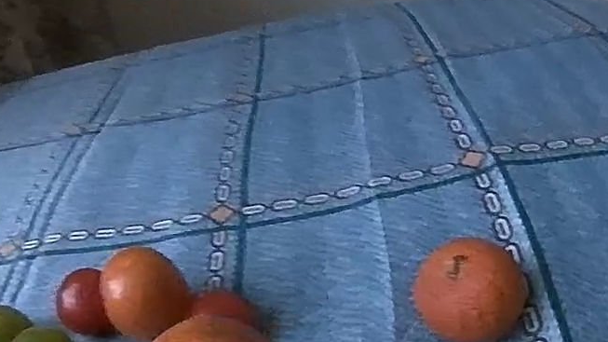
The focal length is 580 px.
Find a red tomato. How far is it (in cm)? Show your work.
Position in the image: (77, 301)
Edge pixels: (73, 271), (88, 334)
Apparent size = √((88 − 73)² + (334 − 271)²) = 65 px
Real size ≈ 2.8 cm
Depth = focal length × real size / apparent size = 580 × 2.8 / 65 = 25.0 cm
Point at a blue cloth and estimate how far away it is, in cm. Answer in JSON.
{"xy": [357, 116], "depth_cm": 32.3}
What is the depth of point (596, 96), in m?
0.269
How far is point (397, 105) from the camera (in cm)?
32.0
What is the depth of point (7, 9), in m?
0.811
